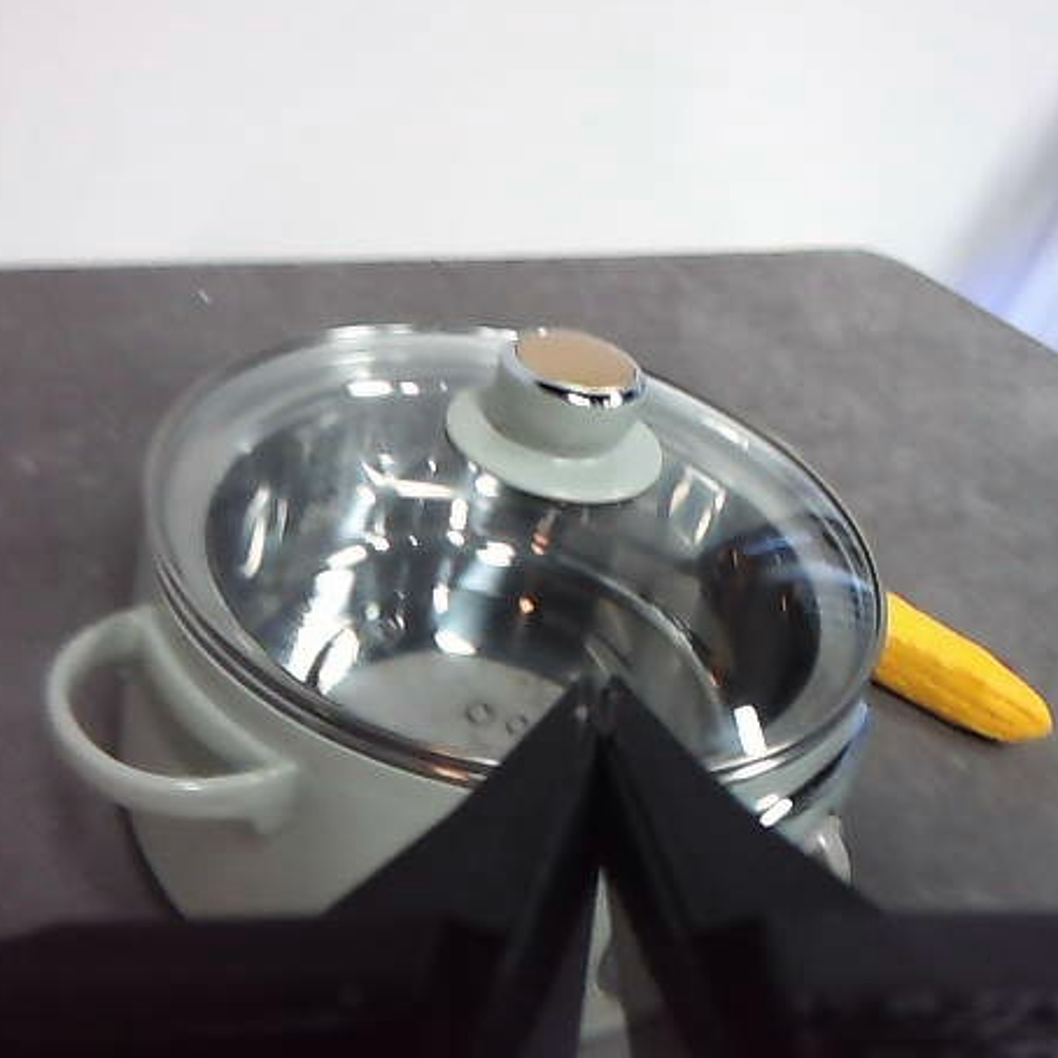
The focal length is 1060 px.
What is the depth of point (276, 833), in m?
0.274
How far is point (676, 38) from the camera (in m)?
0.860
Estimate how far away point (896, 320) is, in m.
0.986
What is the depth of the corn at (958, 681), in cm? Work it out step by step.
Physical span ≈ 4.1 cm
Endpoints: (937, 716), (981, 644)
Span in the image = sqrt((981 - 937)^2 + (716 - 644)^2) = 84 px
Distance = focal length * physical span / span in the image = 1060 * 4.1 / 84 = 51.7 cm
